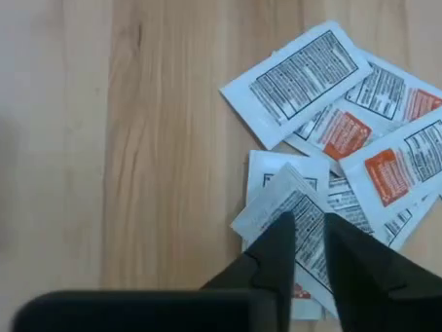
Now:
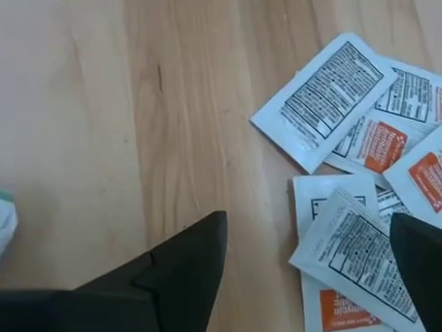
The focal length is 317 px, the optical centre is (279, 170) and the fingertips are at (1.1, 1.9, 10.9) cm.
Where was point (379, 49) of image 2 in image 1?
[359, 42]
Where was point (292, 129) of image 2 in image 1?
[258, 105]
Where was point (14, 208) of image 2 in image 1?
out of view
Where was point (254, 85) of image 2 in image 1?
[229, 57]
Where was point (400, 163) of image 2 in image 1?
[358, 154]
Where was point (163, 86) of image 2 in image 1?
[141, 43]
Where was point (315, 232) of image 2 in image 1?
[260, 203]
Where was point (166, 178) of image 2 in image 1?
[131, 131]
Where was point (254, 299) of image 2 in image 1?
[195, 254]
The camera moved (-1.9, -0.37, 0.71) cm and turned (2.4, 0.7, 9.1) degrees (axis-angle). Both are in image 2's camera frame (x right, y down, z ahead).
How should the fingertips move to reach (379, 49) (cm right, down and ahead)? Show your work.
Match in image 1: (359, 42)
Lens distortion: small
Without the rotation = (359, 42) rotated by (-2.4, -0.7, -9.1) degrees = (334, 47)
Shift in x = 334 - 379 = -45 px
Pixels from centre = 334 - 279 = 55 px
Depth = (focal length × move right - pixels from centre × move ahead) / shift = (317 × (-1.9) - 55 × 0.71) / (-45) = (-602.3 - 39.05) / (-45) = -641.35 / (-45) = 14.3 cm
Right of the camera = (x - centre x) × depth / focal length = (379 - 279) × 14.3 / 317 = 4.5 cm
Down from the camera = (y - centre y) × depth / focal length = (49 - 170) × 14.3 / 317 = -5.5 cm
From the fingertips = (right, down, depth) - fingertips = (4.5, -5.5, 14.3) - (1.1, 1.9, 10.9) = (3.4, -7.4, 3.4) cm
Between the fingers? no
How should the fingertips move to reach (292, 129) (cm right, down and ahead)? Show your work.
Match in image 1: (258, 105)
Lens distortion: small
Without the rotation = (258, 105) rotated by (-2.4, -0.7, -9.1) degrees = (245, 123)
Shift in x = 245 - 292 = -47 px
Pixels from centre = 245 - 279 = -34 px
Depth = (focal length × move right - pixels from centre × move ahead) / shift = (317 × (-1.9) - (-34) × 0.71) / (-47) = (-602.3 - (-24.14)) / (-47) = -578.16 / (-47) = 12.3 cm
Right of the camera = (x - centre x) × depth / focal length = (292 - 279) × 12.3 / 317 = 0.5 cm
Down from the camera = (y - centre y) × depth / focal length = (129 - 170) × 12.3 / 317 = -1.6 cm
From the fingertips = (right, down, depth) - fingertips = (0.5, -1.6, 12.3) - (1.1, 1.9, 10.9) = (-0.6, -3.5, 1.4) cm
Between the fingers? no
